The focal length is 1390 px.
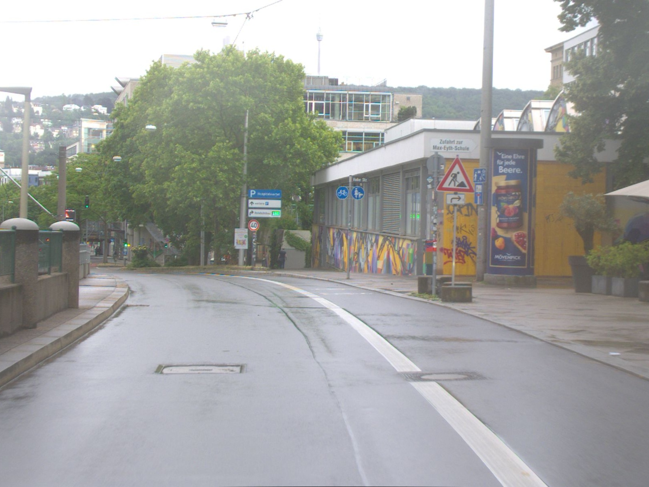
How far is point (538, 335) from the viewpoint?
18500 millimetres

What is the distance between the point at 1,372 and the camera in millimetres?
12855

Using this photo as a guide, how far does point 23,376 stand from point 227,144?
2592 inches

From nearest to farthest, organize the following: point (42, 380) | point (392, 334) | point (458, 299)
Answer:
1. point (42, 380)
2. point (392, 334)
3. point (458, 299)

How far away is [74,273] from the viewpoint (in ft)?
72.9

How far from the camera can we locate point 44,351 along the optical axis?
14.8m

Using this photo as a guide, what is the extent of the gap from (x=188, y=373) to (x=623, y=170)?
2679 centimetres

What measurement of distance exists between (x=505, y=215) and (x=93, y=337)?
882 inches

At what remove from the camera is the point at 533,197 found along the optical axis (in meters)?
39.0

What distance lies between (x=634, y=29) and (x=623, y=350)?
944 inches

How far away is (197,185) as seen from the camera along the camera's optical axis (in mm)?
78958

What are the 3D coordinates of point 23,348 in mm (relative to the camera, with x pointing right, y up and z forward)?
(-3288, -1135, 15217)

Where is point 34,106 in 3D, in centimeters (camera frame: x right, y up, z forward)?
(-414, 194, 1983)

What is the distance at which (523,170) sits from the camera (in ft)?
128

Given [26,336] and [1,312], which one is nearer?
[1,312]

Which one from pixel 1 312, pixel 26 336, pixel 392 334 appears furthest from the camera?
pixel 392 334

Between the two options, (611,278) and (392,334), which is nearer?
(392,334)

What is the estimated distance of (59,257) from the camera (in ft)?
68.5

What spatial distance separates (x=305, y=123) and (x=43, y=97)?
59.9 metres

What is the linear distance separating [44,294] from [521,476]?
10.6 meters

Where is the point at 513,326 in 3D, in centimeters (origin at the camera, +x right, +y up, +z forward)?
(278, -120, 2043)

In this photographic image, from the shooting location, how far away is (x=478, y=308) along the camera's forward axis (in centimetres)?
2481

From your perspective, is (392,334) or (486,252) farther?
(486,252)
